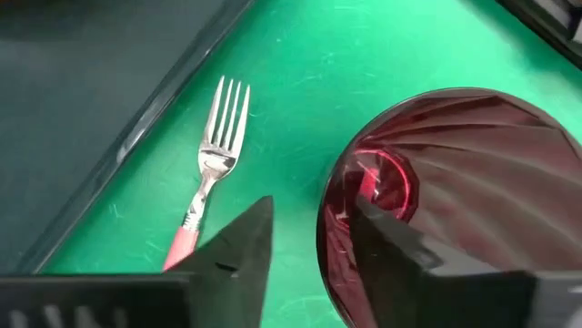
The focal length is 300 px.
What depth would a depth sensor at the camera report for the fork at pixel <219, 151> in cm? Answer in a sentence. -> The fork at pixel <219, 151> appears at a camera distance of 20 centimeters.
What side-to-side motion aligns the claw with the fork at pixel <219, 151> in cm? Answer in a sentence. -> Laterally, the fork at pixel <219, 151> lies away from the gripper tips by 6 centimeters left.
